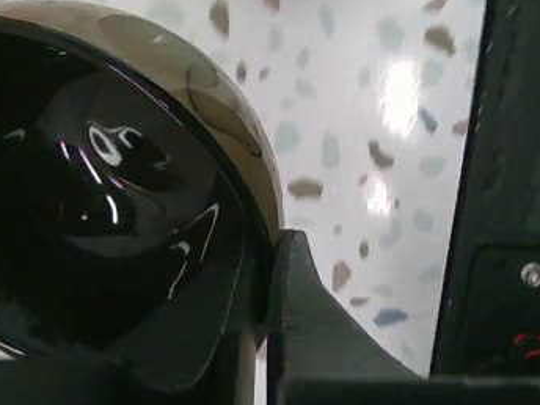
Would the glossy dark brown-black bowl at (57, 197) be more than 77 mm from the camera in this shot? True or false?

True.

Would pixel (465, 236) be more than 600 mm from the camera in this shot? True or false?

False.

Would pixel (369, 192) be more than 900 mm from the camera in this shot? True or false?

False.

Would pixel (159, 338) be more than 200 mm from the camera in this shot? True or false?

False.

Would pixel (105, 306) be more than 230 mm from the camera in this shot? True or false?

False.

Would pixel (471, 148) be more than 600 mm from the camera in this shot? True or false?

False.

